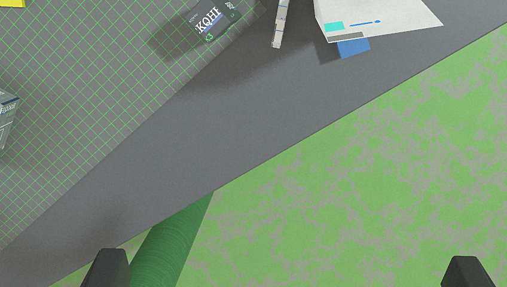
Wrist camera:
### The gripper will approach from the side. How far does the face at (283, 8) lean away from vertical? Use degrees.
89°.

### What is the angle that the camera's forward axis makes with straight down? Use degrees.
22°.

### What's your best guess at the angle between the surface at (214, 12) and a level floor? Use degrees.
0°.

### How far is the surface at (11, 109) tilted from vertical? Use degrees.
0°.

